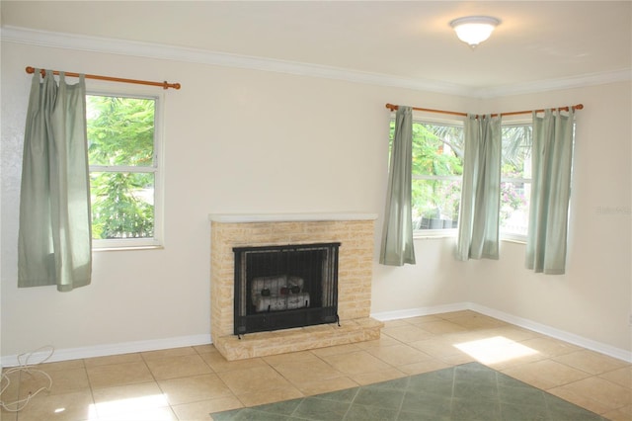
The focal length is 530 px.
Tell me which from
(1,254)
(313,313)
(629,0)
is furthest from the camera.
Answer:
(313,313)

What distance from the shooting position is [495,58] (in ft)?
14.0

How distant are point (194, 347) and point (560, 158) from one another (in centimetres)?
369

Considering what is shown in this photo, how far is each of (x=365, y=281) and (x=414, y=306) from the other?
94 centimetres

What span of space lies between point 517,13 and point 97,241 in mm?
3427

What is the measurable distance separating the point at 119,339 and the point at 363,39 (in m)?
3.00

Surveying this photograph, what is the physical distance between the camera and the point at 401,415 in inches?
133

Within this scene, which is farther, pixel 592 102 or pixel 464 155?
pixel 464 155

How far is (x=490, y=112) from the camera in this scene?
5.79 metres

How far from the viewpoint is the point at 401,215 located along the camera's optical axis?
525cm

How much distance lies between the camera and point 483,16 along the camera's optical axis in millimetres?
3127

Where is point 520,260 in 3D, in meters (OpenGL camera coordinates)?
(2.13, -0.52, -5.50)

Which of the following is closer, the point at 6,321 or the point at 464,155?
the point at 6,321

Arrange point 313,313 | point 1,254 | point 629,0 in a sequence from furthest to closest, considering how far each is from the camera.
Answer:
point 313,313, point 1,254, point 629,0

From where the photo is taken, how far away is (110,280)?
13.7 feet

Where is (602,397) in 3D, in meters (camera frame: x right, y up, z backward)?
(2.04, -1.33, -3.76)

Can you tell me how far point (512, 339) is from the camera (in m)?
5.00

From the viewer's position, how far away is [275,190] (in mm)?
4773

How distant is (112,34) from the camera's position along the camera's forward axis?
3859 mm

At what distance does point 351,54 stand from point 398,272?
2.35m

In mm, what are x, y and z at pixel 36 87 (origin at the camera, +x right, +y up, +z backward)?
(-1977, 868, -3742)

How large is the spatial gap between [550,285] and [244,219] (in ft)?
10.0

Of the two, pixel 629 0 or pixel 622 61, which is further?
pixel 622 61
